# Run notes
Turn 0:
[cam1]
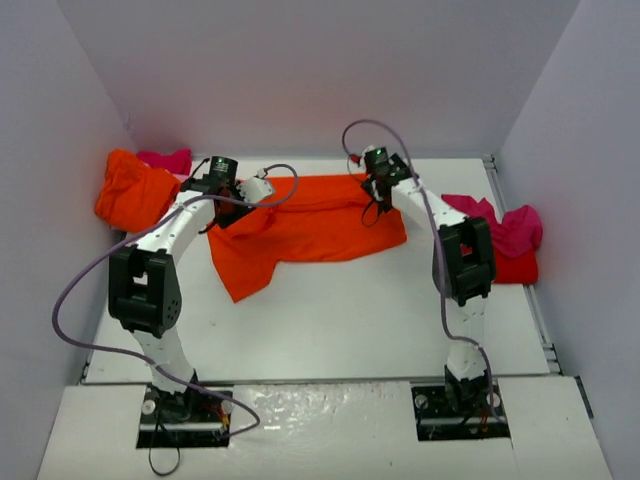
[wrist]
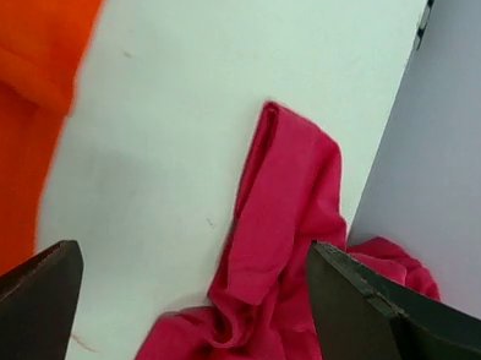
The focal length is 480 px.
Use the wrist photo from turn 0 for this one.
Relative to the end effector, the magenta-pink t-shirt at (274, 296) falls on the right.
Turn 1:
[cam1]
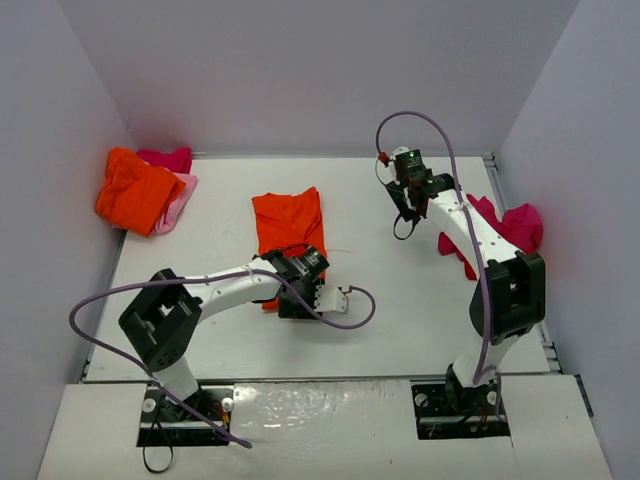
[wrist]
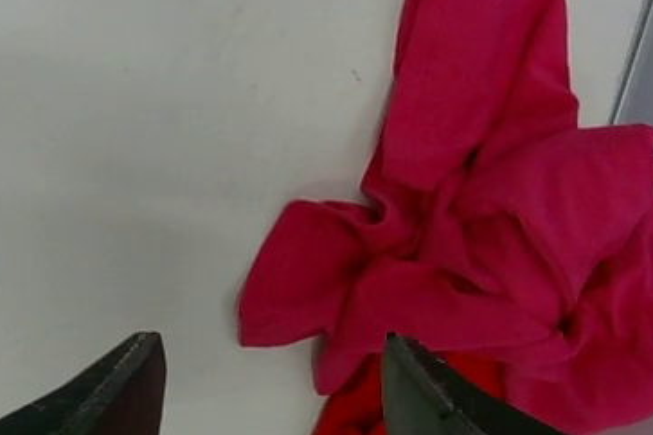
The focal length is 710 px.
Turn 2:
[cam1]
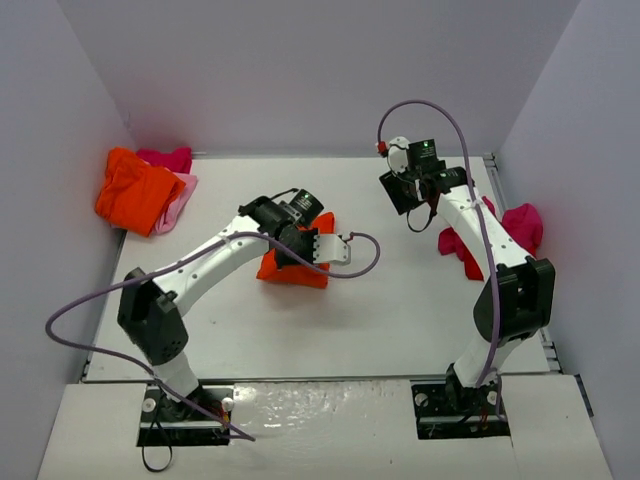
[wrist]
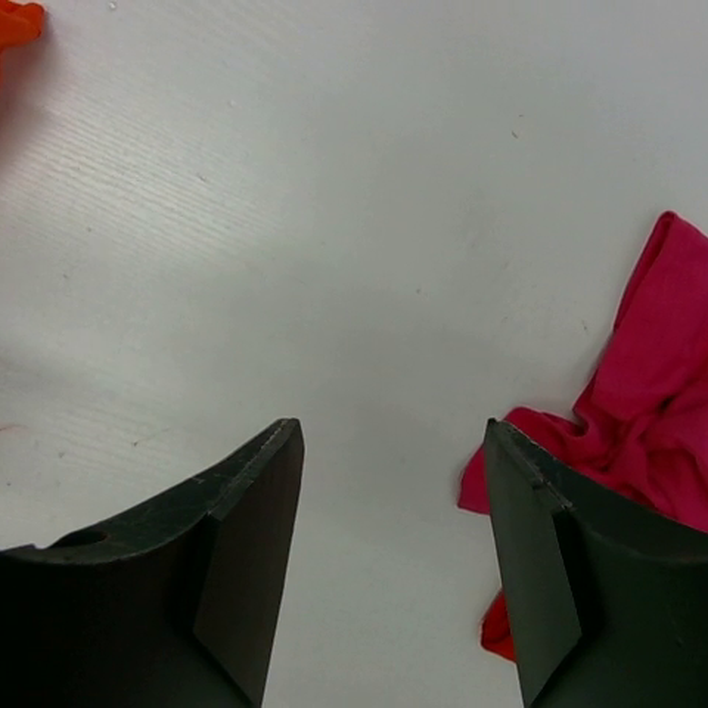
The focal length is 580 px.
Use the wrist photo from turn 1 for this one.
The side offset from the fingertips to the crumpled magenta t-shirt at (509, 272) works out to 0.102 metres to the right.
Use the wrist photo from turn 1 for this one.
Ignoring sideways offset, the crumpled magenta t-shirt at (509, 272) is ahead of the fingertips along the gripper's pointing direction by 0.110 metres.
